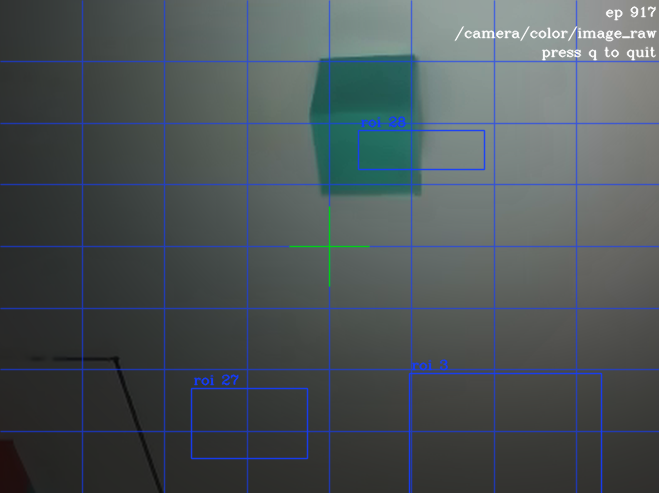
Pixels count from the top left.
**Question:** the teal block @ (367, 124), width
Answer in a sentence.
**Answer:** That'd be about 4.6 centimeters.

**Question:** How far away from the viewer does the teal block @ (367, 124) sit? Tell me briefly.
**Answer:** About 33.5 centimeters from the camera.

